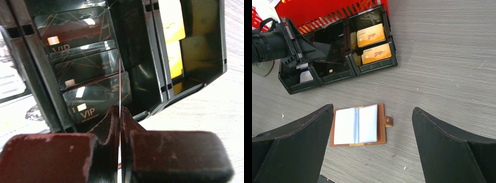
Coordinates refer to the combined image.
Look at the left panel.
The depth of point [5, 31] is 10.7 cm.
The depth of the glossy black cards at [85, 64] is 19.5 cm.
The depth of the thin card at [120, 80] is 21.9 cm.
